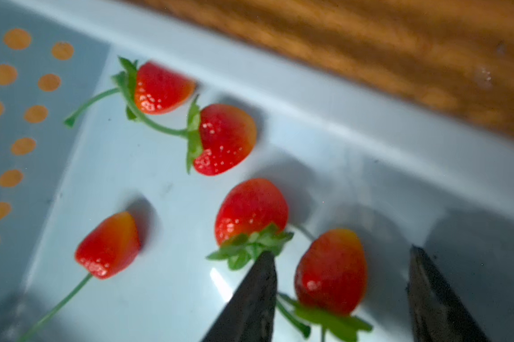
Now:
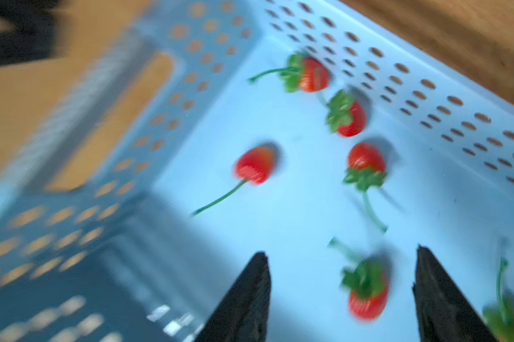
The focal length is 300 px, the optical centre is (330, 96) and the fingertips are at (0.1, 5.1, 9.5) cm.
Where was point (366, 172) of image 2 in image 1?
[240, 239]
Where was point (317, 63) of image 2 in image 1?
[158, 67]
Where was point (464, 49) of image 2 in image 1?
out of view
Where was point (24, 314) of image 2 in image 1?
out of view
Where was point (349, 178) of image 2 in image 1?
[218, 252]
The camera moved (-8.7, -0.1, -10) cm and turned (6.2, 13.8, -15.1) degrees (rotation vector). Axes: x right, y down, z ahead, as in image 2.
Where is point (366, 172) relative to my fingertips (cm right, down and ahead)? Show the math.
Match in image 1: (240, 239)
Lens distortion: small
Without the rotation = (240, 239) rotated by (-6.2, -13.8, 15.1) degrees = (97, 258)
Disparity in x = 97 - 366 = -269 px
Pixels from centre = 97 - 330 = -233 px
Depth = (focal length × move right - pixels from centre × move ahead) / disparity = (300 × (-8.7) - (-233) × (-10)) / (-269) = (-2610 - 2330) / (-269) = -4940 / (-269) = 18.4 cm
Right of the camera ≈ 2.3 cm
Down from the camera ≈ 4.4 cm
From the fingertips = (right, down, depth) - fingertips = (2.3, 4.4, 18.4) - (0.1, 5.1, 9.5) = (2.2, -0.7, 8.9) cm
Would closing now pinch that exact spot? no
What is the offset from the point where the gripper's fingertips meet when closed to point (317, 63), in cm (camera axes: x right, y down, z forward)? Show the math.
Match in image 1: (158, 67)
Lens distortion: small
Without the rotation = (158, 67) rotated by (-6.2, -13.8, 15.1) degrees = (61, 35)
Disparity in x = 61 - 317 = -256 px
Pixels from centre = 61 - 330 = -269 px
Depth = (focal length × move right - pixels from centre × move ahead) / disparity = (300 × (-8.7) - (-269) × (-10)) / (-256) = (-2610 - 2690) / (-256) = -5300 / (-256) = 20.7 cm
Right of the camera = (x - centre x) × depth / focal length = (317 - 330) × 20.7 / 300 = -0.9 cm
Down from the camera = (y - centre y) × depth / focal length = (63 - 96) × 20.7 / 300 = -2.3 cm
From the fingertips = (right, down, depth) - fingertips = (-0.9, -2.3, 20.7) - (0.1, 5.1, 9.5) = (-1.0, -7.4, 11.2) cm
Would closing now pinch that exact spot? no
